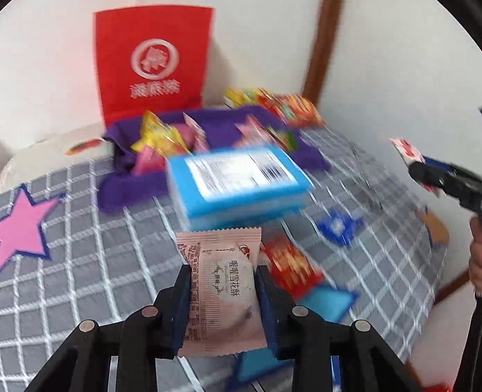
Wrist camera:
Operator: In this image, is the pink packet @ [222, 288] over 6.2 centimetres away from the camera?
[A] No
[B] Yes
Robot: [B] Yes
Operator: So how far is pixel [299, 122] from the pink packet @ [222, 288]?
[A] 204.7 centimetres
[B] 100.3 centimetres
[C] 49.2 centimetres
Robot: [C] 49.2 centimetres
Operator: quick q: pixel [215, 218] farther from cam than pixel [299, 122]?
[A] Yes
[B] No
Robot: [B] No
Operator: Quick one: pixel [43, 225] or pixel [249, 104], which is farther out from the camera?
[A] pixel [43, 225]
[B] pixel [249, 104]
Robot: [B] pixel [249, 104]
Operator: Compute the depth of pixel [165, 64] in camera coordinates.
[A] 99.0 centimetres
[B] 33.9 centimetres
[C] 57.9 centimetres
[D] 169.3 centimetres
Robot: [B] 33.9 centimetres
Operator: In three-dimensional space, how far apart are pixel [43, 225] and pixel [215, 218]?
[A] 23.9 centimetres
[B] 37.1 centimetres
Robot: [A] 23.9 centimetres
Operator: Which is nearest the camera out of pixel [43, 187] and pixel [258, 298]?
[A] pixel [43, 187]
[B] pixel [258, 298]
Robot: [B] pixel [258, 298]
